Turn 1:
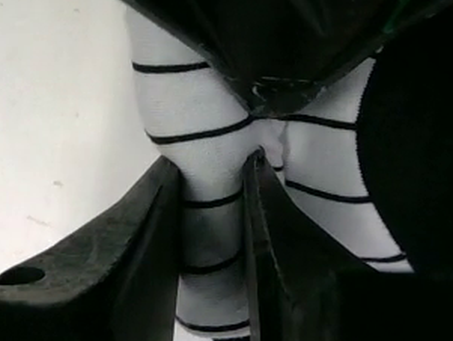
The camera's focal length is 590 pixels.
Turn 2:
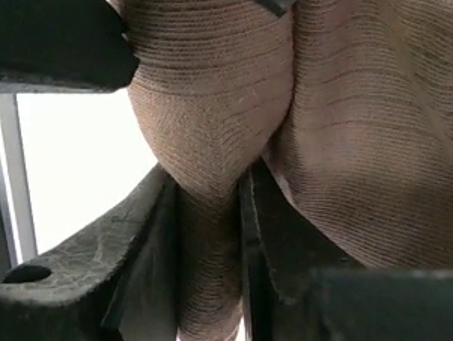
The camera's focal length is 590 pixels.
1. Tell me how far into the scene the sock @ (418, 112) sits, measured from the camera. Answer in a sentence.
From the lens, the sock @ (418, 112) is about 11.4 centimeters away.
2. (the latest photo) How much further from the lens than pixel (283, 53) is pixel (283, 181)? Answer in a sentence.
The distance from the camera to pixel (283, 181) exceeds that to pixel (283, 53) by 2.8 centimeters.
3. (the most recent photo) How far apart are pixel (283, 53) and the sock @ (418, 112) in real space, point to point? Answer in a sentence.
The real-world distance between pixel (283, 53) and the sock @ (418, 112) is approximately 2.9 centimeters.
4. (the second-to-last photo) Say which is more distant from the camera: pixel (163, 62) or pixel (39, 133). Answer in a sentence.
Of pixel (163, 62) and pixel (39, 133), the more distant from the viewpoint is pixel (39, 133).
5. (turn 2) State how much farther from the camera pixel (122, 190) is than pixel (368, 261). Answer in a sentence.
Depth-wise, pixel (122, 190) exceeds pixel (368, 261) by 8.3 centimeters.
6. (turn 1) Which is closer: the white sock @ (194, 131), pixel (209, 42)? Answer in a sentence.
Between the white sock @ (194, 131) and pixel (209, 42), the one that comes first in depth is pixel (209, 42).
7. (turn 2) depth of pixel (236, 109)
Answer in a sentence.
From where the picture was taken, pixel (236, 109) is about 11.4 centimeters away.
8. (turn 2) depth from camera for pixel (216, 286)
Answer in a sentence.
From where the picture was taken, pixel (216, 286) is about 13.0 centimeters away.
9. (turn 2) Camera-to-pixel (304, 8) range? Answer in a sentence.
The estimated depth of pixel (304, 8) from the camera is 11.4 centimeters.
